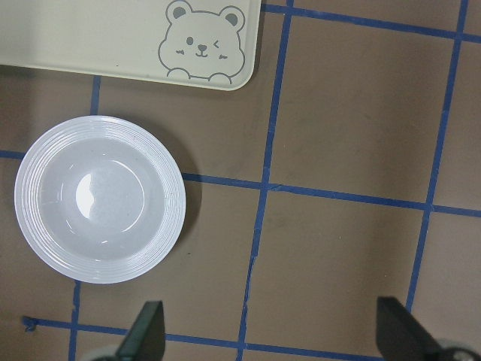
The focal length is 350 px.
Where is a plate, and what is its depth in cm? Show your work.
Location: (101, 199)
Opposite edges: (14, 200), (186, 200)
Size in pixels = 186 − 14 = 172 px
True size ≈ 22.2 cm
Distance = focal length × true size ÷ size in pixels = 350 × 22.2 ÷ 172 = 45.2 cm
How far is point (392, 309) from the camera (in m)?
0.133
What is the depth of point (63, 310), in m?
0.505
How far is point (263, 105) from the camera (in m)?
0.479
